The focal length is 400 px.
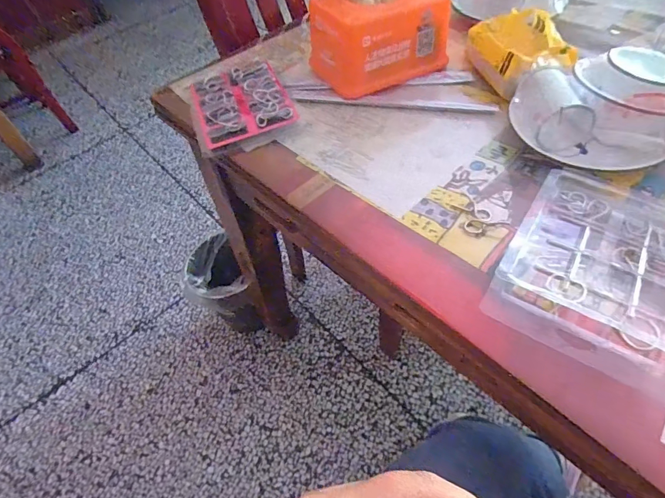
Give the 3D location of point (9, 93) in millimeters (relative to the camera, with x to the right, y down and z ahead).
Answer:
(-1462, -705, 1819)

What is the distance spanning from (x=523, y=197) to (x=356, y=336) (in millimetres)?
780

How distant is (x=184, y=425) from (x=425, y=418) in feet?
1.934

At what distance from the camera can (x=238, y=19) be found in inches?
26.77

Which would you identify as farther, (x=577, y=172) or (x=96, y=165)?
(x=96, y=165)

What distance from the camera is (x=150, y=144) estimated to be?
1738mm

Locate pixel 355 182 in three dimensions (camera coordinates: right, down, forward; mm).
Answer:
(24, -70, 423)

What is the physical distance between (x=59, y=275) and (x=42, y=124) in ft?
3.168

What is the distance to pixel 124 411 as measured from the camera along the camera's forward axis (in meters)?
1.016

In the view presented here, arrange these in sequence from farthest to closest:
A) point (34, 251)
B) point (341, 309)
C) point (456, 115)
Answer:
point (34, 251)
point (341, 309)
point (456, 115)

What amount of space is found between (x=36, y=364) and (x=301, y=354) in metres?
0.726

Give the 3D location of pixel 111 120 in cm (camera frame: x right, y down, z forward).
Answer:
(-104.8, -61.1, 190.6)

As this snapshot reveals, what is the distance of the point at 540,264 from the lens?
1.075ft

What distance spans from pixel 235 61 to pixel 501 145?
383 millimetres

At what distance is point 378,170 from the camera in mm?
435

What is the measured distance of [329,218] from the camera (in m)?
0.393

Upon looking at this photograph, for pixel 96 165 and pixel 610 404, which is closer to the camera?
pixel 610 404

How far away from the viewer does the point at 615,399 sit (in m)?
0.287

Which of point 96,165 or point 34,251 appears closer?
point 34,251

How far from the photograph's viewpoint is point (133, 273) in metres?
1.276

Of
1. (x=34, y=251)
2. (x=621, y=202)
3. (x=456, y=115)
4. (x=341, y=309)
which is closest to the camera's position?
(x=621, y=202)

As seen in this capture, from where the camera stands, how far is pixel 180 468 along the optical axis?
936 millimetres

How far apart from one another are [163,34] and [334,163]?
2.396 metres
